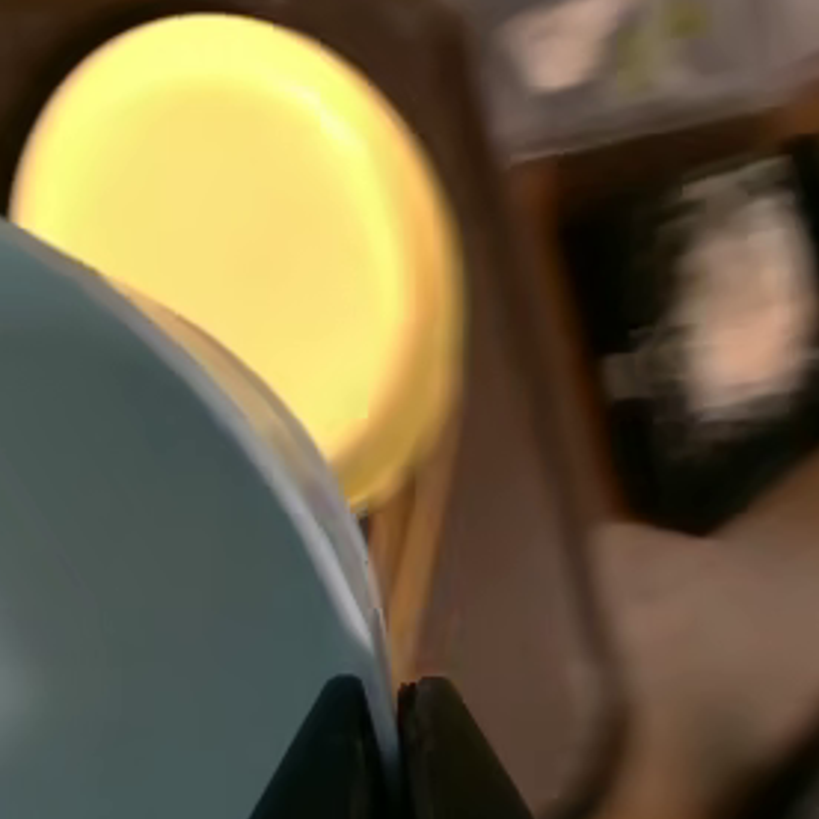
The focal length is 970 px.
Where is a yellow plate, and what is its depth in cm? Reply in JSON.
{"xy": [227, 176], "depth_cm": 35.8}
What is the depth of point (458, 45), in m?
0.442
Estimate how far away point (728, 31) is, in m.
0.607
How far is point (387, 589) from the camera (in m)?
0.398
